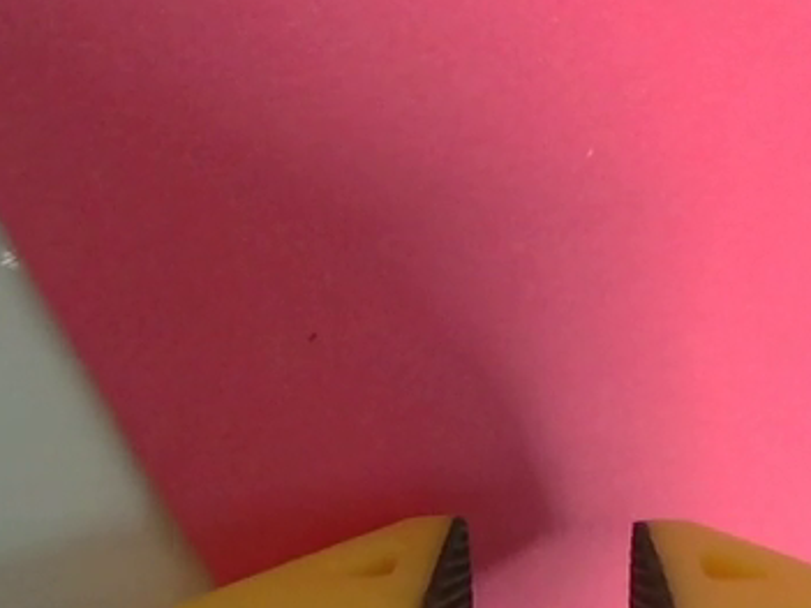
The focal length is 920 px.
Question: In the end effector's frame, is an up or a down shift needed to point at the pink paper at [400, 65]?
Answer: up

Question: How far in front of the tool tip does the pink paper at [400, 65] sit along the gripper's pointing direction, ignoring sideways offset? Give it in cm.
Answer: around 2.4 centimetres

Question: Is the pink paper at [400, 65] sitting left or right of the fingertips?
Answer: left

